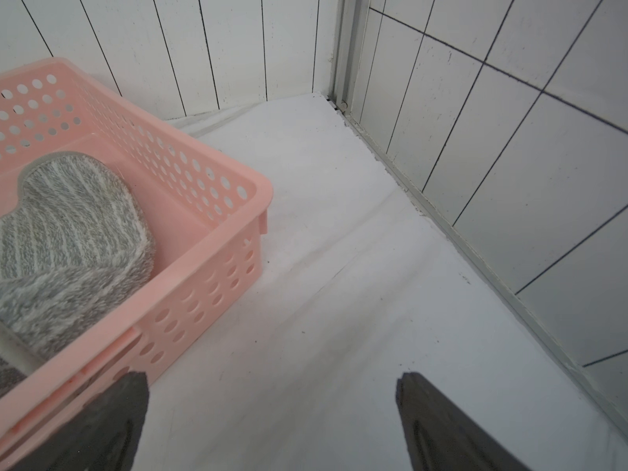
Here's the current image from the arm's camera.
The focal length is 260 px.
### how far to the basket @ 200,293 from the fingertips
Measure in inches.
Approximately 2.8 in.

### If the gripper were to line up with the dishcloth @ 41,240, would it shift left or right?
I'm going with left.

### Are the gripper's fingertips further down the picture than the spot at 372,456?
No.

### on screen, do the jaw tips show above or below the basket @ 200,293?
In the photo, the jaw tips are below the basket @ 200,293.

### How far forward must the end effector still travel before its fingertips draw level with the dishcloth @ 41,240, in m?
Close to 0.138 m.

